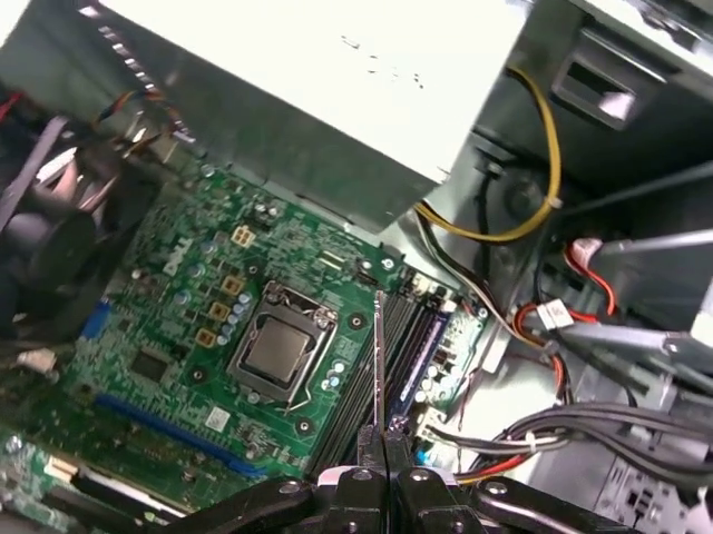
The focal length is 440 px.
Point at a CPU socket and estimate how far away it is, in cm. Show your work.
Position in the image: (291, 330)
Edge pixels: (259, 392), (306, 297)
Size in pixels = sqrt((306 - 259)^2 + (392 - 297)^2) = 106 px
Real size: about 6.7 cm
Distance = focal length * real size / size in pixels = 440 * 6.7 / 106 = 27.8 cm
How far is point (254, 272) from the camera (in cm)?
28.5
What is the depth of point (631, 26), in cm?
15.3
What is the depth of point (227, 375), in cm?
28.2
